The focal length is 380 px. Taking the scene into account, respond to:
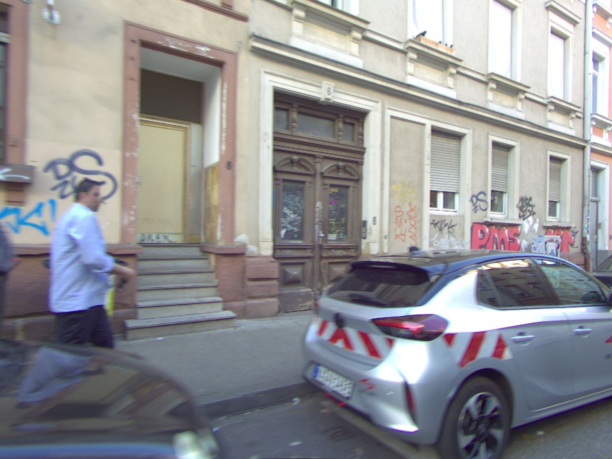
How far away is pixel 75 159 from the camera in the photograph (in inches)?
185

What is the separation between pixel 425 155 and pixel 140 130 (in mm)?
5631

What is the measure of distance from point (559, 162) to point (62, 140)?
12633 mm

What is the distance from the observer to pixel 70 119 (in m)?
4.67

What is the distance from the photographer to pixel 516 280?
3246mm

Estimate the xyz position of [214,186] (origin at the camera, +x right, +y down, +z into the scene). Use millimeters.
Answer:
(-1421, -644, 5816)

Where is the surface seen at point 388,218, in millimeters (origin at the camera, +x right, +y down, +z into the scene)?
(1659, -204, 7609)

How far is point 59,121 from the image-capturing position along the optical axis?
463cm

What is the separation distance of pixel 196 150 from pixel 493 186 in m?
7.45

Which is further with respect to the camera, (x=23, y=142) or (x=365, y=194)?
(x=365, y=194)

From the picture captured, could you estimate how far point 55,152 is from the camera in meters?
4.61

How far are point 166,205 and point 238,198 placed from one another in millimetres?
1361

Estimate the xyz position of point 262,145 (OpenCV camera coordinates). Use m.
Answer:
(-0.70, -1.30, 6.04)

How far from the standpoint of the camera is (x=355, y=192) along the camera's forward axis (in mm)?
7415

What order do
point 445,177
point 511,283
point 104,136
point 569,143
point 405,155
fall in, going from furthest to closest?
point 569,143
point 445,177
point 405,155
point 104,136
point 511,283

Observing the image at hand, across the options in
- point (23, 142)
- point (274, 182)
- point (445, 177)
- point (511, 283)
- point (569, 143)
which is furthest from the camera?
point (569, 143)

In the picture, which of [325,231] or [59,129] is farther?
[325,231]

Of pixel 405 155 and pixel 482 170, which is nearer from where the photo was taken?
pixel 405 155

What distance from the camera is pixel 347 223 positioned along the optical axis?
7.32 meters

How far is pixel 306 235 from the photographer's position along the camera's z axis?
683 cm

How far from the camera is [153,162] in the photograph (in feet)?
20.4

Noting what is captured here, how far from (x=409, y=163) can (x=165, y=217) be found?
4.96 metres

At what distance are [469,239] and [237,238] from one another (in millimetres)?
5886
